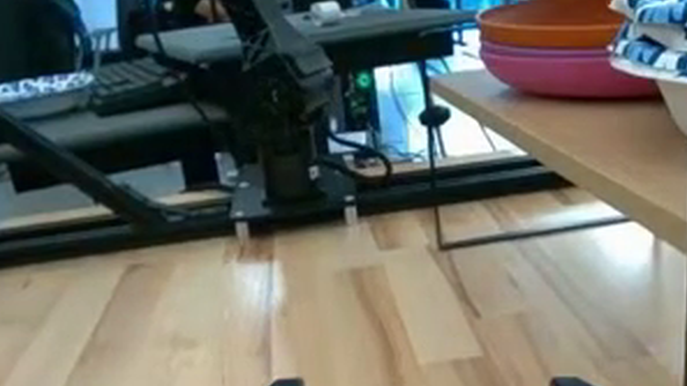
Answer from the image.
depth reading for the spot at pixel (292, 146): 74.8cm
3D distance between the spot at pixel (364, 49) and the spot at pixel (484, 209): 49.7cm
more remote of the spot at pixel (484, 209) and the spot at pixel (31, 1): The spot at pixel (31, 1)
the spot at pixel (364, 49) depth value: 116.8cm
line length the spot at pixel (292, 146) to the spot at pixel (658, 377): 43.1cm
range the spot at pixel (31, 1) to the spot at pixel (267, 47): 345.8cm
